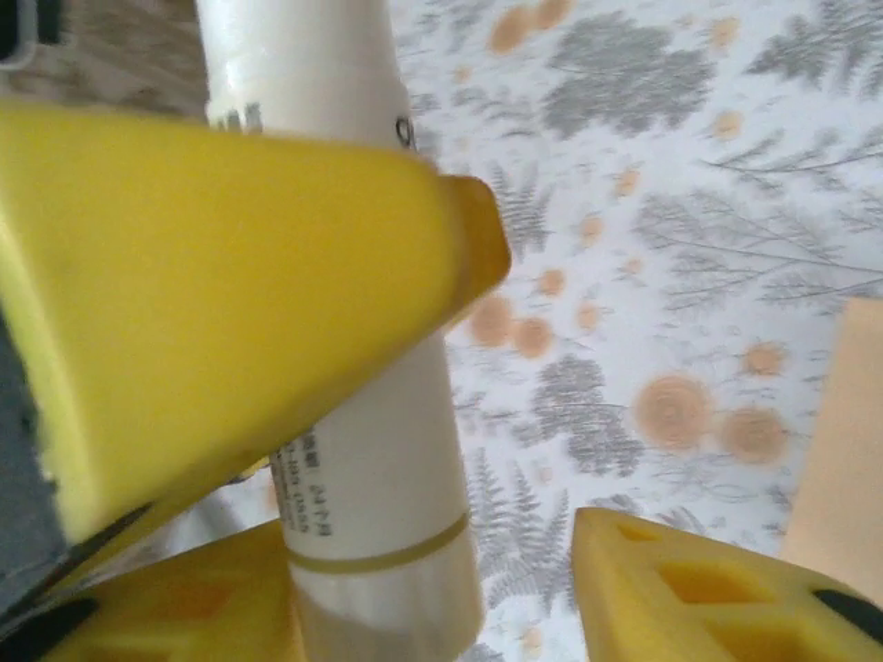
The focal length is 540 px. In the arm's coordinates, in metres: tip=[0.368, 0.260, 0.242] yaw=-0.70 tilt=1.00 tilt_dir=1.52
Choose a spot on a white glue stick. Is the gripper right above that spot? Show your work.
White glue stick: pixel (369, 483)
Where the gripper would land: (779, 501)
Offset right in the image ~ 0.018 m, ignoring height (the point only appears left of the landing spot because of the viewpoint)
Offset up in the image ~ 0.008 m
Image right, in the arm's axes = (cos(yaw), sin(yaw)) = (cos(-0.70), sin(-0.70)) = (0.765, -0.644)
Image up, in the arm's axes = (-sin(yaw), cos(yaw)) = (0.644, 0.765)
Move = offset right * image right + offset up * image up = 0.018 * (0.765, -0.644) + 0.008 * (0.644, 0.765) = (0.019, -0.005) m
New position = tip + move = (0.368, 0.260) + (0.019, -0.005) = (0.387, 0.255) m
Length of the move = sqrt(0.019**2 + (-0.005)**2) = 0.01965 m
Lined up (within 0.02 m)? 0.01965 < 0.02, so yes
